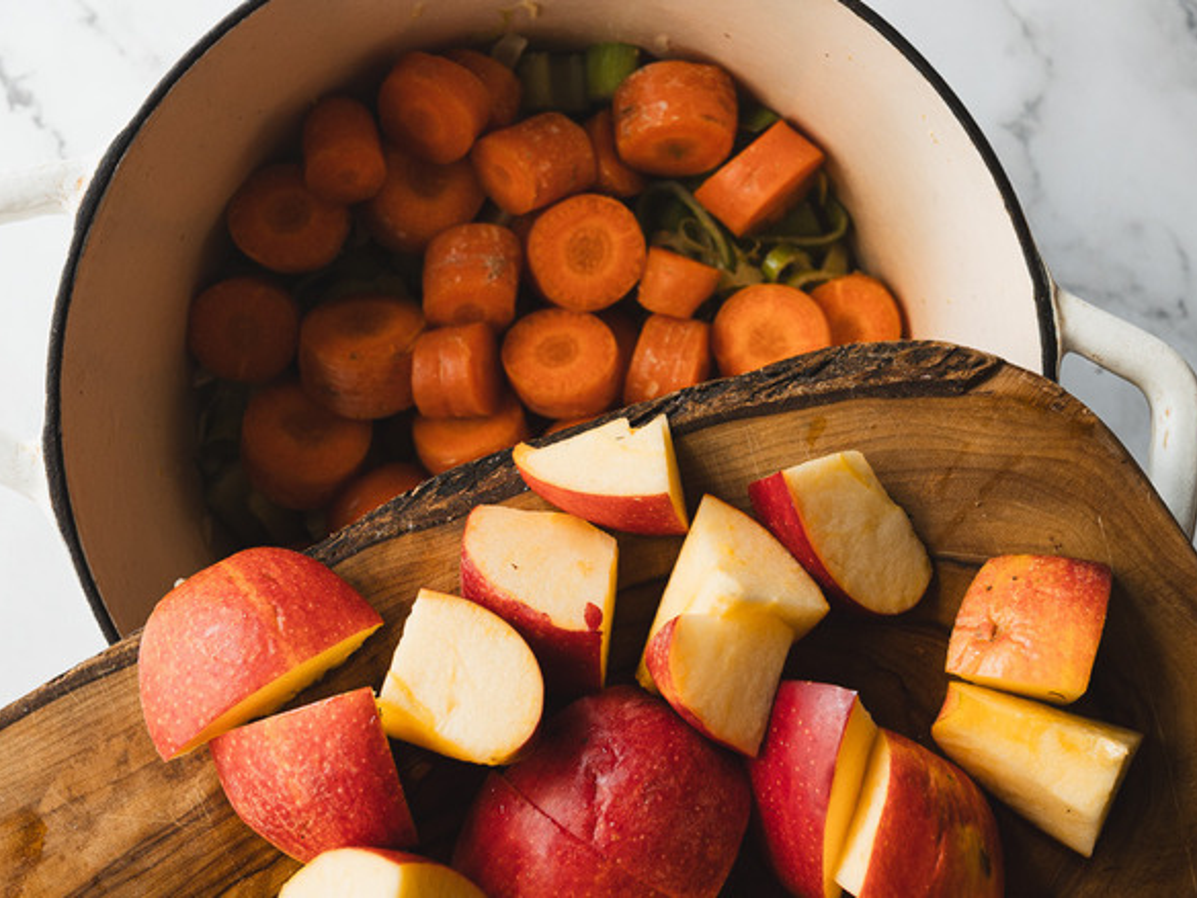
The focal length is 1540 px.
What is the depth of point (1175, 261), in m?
0.493
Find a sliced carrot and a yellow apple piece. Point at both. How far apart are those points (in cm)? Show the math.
Sliced carrot: pixel (300, 445), depth ≈ 46.2 cm
Yellow apple piece: pixel (242, 642), depth ≈ 33.8 cm
Difference in the image plane ≈ 4.4 cm
Depth difference = 46.2 − 33.8 = 12.4 cm
Straight-line distance = √(difference in the image plane² + depth difference²) = √(4.4² + 12.4²) = 13.2 cm
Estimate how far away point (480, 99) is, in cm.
45.3
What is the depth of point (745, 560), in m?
0.348
